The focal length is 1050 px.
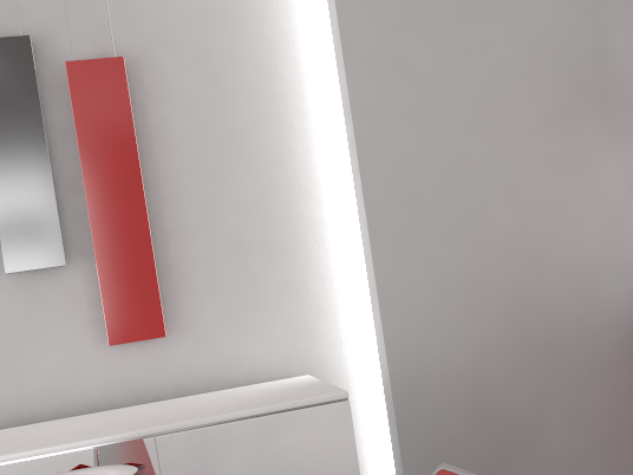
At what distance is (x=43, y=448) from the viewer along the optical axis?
3.06m

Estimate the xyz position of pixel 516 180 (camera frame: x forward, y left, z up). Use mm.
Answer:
(3908, -753, 216)

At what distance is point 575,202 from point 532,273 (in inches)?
12.9

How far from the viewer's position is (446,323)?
12.6 feet

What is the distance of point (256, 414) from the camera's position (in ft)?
10.5

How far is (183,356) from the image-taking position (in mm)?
3831

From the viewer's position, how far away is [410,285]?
12.5 ft

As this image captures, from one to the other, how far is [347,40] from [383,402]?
4.45 feet

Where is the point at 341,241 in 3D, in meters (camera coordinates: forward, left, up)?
(3.97, -0.10, -0.02)

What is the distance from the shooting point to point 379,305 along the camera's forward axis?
12.4 feet

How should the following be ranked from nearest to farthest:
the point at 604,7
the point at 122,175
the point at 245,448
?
the point at 245,448
the point at 122,175
the point at 604,7

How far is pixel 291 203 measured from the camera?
12.9ft

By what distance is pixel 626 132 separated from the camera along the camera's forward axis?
158 inches

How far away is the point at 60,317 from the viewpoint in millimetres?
3747

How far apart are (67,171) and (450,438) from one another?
168 centimetres

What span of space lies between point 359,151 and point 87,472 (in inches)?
85.0

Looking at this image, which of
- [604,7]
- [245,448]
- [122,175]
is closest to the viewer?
[245,448]

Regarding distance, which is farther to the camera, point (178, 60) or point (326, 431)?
point (178, 60)

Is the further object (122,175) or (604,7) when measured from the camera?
(604,7)

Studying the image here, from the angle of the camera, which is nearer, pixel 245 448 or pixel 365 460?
pixel 245 448

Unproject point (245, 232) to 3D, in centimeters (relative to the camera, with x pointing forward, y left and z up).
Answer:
(390, 26, 2)

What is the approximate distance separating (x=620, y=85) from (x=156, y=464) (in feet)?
7.43

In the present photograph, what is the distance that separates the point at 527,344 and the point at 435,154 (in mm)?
795
